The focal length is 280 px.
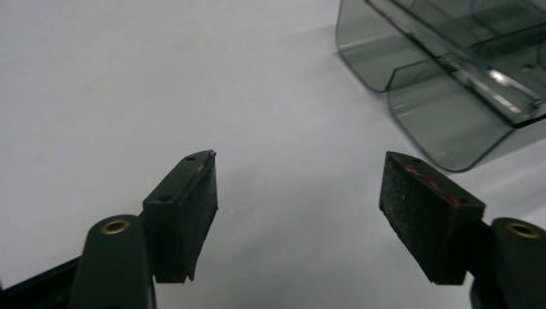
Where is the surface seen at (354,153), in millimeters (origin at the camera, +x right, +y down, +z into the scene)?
(44, 0, 152)

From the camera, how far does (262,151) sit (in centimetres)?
15.3

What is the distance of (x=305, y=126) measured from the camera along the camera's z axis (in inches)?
6.41

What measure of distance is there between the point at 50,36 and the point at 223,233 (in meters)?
0.209

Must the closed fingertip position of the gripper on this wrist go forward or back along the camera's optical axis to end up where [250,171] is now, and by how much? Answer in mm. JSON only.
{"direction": "forward", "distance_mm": 33}

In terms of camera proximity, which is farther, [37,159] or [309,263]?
[37,159]

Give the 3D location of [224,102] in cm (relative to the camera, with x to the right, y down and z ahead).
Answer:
(-3.0, -3.3, 17.4)

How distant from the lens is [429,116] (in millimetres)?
139

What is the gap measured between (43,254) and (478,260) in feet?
0.531

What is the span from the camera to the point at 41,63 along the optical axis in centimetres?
19.3

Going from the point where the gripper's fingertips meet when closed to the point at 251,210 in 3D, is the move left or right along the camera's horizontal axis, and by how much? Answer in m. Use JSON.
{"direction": "left", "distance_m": 0.020}

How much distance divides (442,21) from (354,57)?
67 millimetres

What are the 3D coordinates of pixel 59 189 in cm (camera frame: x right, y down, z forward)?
(-10.8, 1.8, 14.1)

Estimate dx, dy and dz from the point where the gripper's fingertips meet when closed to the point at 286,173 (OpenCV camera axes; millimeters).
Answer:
(-3, 2, 32)

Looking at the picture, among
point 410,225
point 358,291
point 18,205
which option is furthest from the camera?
point 18,205

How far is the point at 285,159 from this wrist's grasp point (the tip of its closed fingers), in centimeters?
3.8

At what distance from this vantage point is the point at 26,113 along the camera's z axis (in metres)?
0.169

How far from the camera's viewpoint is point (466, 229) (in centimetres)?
6.6

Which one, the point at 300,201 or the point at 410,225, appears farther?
the point at 300,201

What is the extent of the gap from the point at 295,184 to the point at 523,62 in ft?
0.597

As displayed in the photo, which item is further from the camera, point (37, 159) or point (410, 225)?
point (37, 159)

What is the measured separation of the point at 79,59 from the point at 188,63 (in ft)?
0.257

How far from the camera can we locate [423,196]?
7.7 cm

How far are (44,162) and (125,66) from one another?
8.1cm

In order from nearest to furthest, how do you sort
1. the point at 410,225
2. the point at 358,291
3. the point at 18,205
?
1. the point at 410,225
2. the point at 358,291
3. the point at 18,205

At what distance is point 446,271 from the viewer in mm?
70

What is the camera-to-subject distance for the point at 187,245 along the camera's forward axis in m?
0.071
